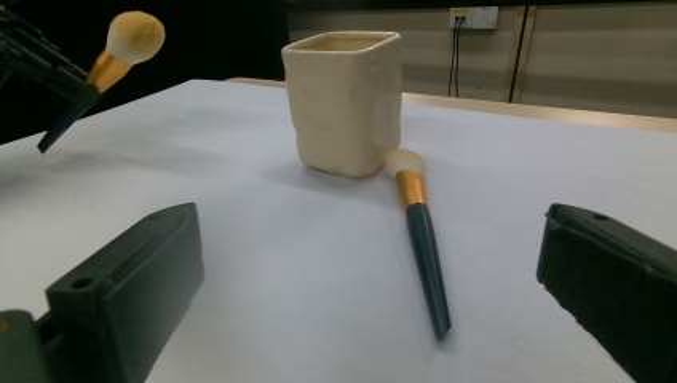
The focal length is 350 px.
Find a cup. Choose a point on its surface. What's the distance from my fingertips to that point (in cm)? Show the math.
Where the fingertips would meet: pixel (365, 211), depth ≈ 11.2 cm
Cup: pixel (342, 64), depth ≈ 24.9 cm
Ahead = object depth − fingertip depth = 24.9 − 11.2 = 13.7 cm
Right of the fingertips ≈ -0.6 cm
Down from the fingertips ≈ -9.7 cm
Distance = √(ahead² + right² + down²) = √(13.7² + (-0.6)² + (-9.7)²) = 16.8 cm
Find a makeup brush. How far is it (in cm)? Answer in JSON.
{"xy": [404, 166], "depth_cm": 28.6}
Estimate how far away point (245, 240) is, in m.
0.250
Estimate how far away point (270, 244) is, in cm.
24.3
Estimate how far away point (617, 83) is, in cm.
120.8
